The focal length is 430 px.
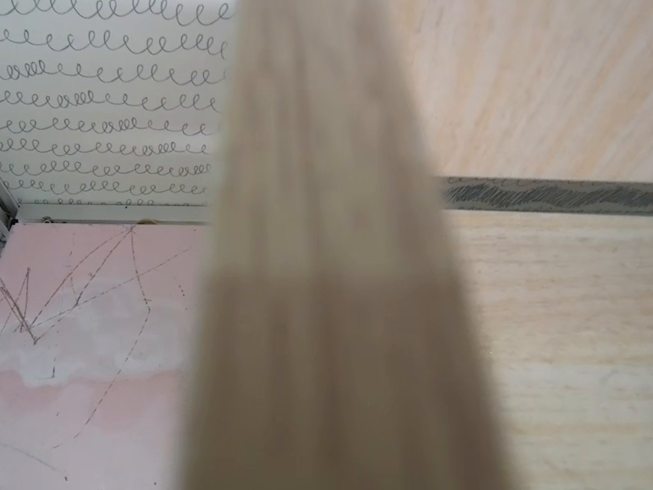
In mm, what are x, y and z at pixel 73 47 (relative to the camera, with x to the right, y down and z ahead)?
(-212, -155, 331)

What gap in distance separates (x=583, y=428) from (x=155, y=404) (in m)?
0.321

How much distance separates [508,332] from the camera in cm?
12.9

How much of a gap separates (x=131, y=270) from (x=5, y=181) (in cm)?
18.3

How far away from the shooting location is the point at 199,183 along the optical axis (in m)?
0.456

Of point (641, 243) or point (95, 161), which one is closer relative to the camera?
point (641, 243)

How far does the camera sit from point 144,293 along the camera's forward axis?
1.313ft

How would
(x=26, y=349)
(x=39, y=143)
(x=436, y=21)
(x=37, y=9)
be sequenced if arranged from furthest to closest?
(x=39, y=143)
(x=26, y=349)
(x=37, y=9)
(x=436, y=21)

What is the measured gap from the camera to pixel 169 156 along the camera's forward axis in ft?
1.395

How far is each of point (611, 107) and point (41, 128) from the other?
44.9 cm

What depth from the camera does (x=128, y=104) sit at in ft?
1.236

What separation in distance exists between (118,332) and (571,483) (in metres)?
0.364

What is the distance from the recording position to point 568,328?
13.0cm

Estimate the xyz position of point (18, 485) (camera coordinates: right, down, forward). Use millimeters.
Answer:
(-237, 173, 302)

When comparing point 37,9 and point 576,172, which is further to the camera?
point 37,9

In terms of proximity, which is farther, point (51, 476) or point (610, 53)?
point (51, 476)

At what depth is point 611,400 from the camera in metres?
0.124

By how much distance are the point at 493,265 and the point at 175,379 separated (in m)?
0.308

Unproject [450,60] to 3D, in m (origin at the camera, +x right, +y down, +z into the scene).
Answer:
(0.026, -0.037, 0.097)

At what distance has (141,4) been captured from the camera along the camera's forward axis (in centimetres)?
31.4

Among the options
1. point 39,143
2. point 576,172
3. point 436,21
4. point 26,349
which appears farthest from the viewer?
point 39,143

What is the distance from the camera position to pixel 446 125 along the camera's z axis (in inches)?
4.27

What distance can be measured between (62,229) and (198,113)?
0.194 m
